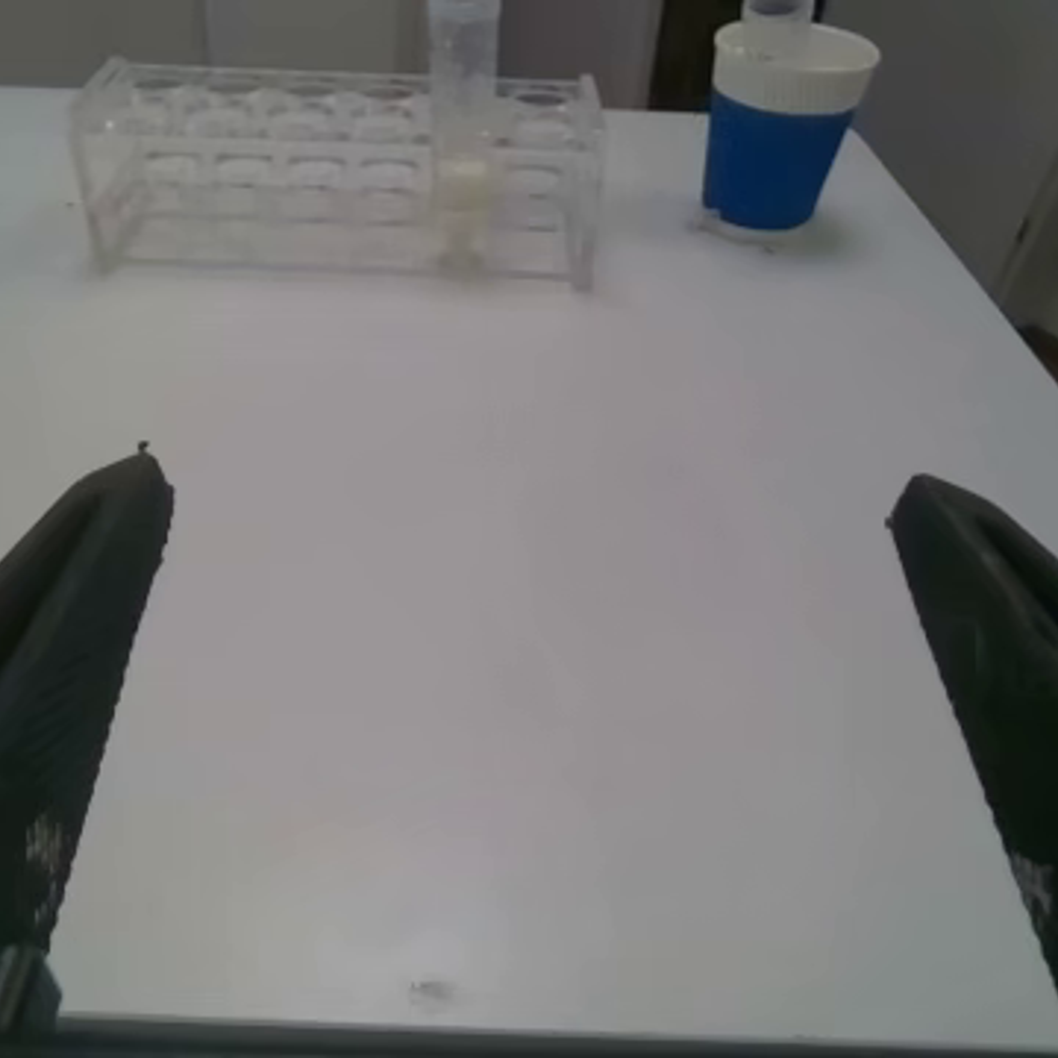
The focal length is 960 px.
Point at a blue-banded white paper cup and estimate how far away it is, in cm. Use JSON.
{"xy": [789, 86], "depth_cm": 43.9}
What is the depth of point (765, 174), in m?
0.47
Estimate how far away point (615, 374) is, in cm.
40.4
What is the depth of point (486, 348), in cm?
41.5
